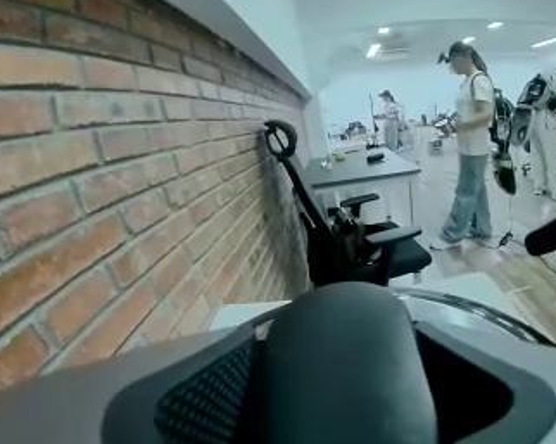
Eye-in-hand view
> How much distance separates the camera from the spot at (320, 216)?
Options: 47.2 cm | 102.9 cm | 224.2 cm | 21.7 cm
102.9 cm
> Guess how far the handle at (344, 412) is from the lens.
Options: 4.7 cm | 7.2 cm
7.2 cm
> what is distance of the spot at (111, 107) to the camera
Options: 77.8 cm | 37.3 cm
37.3 cm
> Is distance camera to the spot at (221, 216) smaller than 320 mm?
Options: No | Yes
No
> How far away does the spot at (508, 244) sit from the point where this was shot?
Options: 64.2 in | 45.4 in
64.2 in
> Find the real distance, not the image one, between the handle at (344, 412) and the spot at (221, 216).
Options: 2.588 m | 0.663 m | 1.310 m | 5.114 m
0.663 m
